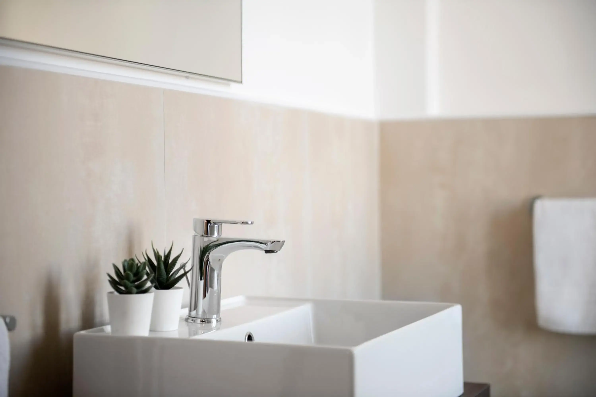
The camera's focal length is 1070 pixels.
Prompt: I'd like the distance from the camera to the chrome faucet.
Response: 1.65 metres.

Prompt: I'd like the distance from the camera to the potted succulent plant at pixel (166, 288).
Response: 1.57 metres.

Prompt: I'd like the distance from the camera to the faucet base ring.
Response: 1.63 metres.

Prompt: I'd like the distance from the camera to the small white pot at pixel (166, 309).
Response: 1.55 metres.

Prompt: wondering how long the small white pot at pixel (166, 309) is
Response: 0.07 metres.

